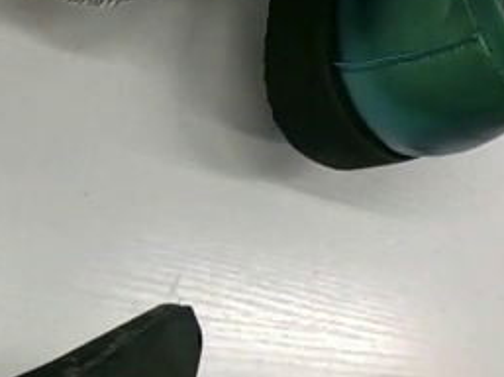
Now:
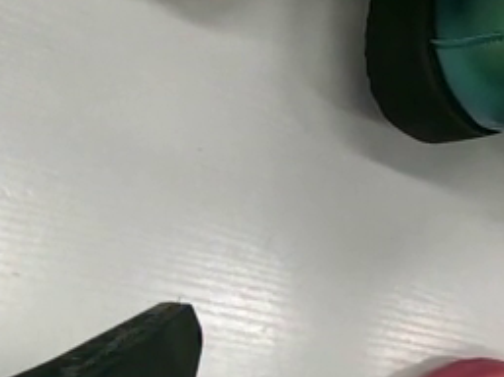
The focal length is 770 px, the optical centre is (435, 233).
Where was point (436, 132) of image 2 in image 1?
[348, 159]
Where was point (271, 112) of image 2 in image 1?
[167, 145]
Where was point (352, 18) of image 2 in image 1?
[254, 33]
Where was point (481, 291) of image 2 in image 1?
[415, 320]
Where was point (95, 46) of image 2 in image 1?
out of view
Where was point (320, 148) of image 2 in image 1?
[226, 180]
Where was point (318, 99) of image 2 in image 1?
[221, 126]
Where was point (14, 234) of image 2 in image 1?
out of view
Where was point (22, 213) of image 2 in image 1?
out of view
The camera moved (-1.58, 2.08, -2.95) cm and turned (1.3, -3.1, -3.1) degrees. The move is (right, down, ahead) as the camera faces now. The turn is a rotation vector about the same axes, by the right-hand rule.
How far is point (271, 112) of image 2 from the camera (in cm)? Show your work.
Match in image 1: (167, 145)
Lens distortion: small
Corrected for the turn = (167, 145) rotated by (-1.3, 3.1, 3.1) degrees = (218, 151)
Parallax in x = 218 - 271 = -53 px
Pixels from centre = 218 - 435 = -217 px
Depth = (focal length · move right - pixels from centre · move ahead) / parallax = (770 · (-1.58) - (-217) · (-2.95)) / (-53) = (-1216.6 - 640.15) / (-53) = -1856.75 / (-53) = 35.0 cm
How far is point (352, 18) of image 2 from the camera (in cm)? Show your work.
Match in image 1: (254, 33)
Lens distortion: small
Corrected for the turn = (254, 33) rotated by (-1.3, 3.1, 3.1) degrees = (309, 45)
Parallax in x = 309 - 352 = -43 px
Pixels from centre = 309 - 435 = -126 px
Depth = (focal length · move right - pixels from centre · move ahead) / parallax = (770 · (-1.58) - (-126) · (-2.95)) / (-43) = (-1216.6 - 371.7) / (-43) = -1588.3 / (-43) = 36.9 cm
